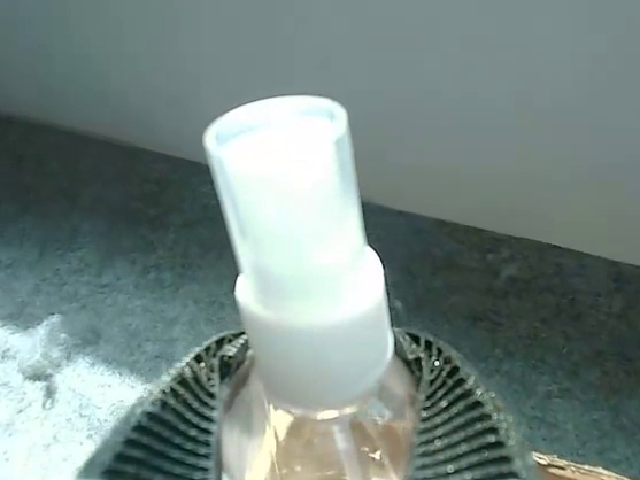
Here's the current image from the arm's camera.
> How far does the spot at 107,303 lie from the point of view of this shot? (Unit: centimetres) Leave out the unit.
27.7
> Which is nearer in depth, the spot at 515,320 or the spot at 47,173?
spot at 515,320
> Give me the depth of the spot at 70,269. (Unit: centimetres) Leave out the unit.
29.7
